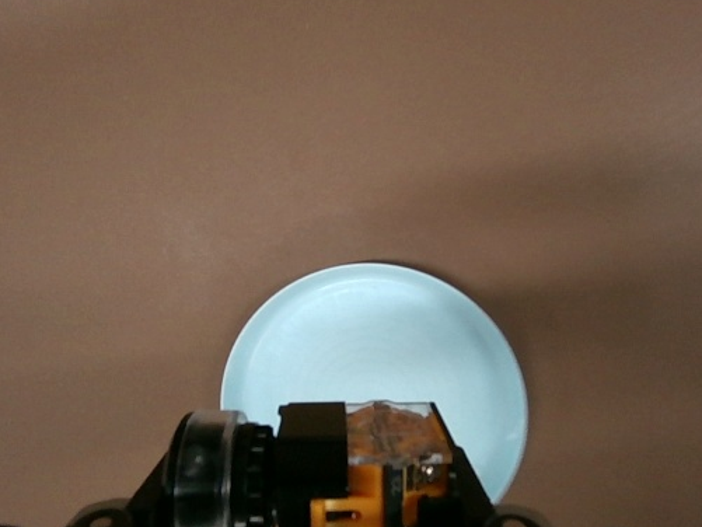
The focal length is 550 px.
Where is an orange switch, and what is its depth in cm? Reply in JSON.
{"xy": [360, 492], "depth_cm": 12.5}
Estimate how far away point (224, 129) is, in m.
0.334
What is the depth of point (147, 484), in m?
0.131
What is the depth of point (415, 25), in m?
0.316
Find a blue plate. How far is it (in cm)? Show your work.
Position in the image: (376, 337)
Opposite edges: (251, 316), (526, 410)
Apparent size = √((526 − 251)² + (410 − 316)²) = 291 px
Actual size ≈ 17.3 cm
Distance = focal length × actual size / apparent size = 550 × 17.3 / 291 = 32.7 cm
